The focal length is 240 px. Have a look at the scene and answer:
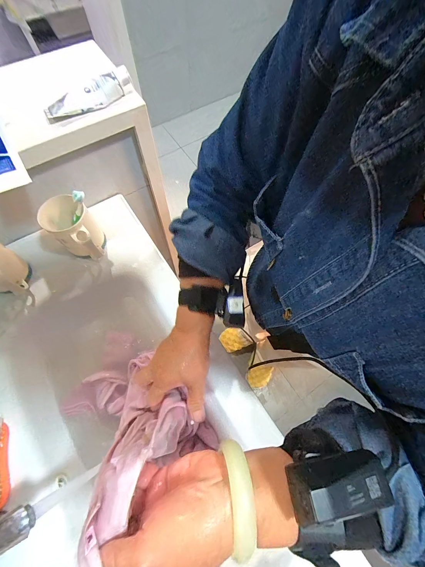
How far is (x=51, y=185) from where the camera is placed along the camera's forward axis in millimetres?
468

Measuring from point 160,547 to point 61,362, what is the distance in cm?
43.5

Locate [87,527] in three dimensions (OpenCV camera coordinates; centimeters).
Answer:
(-9.5, 18.6, 18.2)

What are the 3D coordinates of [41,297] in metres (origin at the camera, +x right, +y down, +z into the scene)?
(-0.338, 0.028, 0.471)

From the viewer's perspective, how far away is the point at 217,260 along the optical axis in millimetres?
319

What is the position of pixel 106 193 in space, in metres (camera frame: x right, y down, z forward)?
(-0.245, -0.207, 0.549)

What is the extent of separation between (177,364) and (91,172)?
16.86 inches

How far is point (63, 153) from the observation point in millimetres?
407

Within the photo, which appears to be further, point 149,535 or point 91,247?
point 91,247

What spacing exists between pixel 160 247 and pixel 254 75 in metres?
0.543

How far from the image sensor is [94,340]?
0.528 meters

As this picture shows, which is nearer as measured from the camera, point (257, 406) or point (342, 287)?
point (342, 287)

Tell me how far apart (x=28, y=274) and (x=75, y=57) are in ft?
1.418

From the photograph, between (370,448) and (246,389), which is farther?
(246,389)

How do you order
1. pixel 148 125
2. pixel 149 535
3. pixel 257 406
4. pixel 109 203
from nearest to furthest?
pixel 149 535
pixel 257 406
pixel 148 125
pixel 109 203

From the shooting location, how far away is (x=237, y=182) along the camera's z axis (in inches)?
11.24

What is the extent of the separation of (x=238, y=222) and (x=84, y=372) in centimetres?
45.2

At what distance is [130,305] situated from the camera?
1.809 feet

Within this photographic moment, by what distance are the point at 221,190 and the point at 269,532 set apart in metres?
0.324

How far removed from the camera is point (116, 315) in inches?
21.47

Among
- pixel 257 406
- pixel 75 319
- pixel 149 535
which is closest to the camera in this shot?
pixel 149 535

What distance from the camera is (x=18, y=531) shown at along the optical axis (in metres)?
0.250

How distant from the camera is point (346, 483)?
156mm
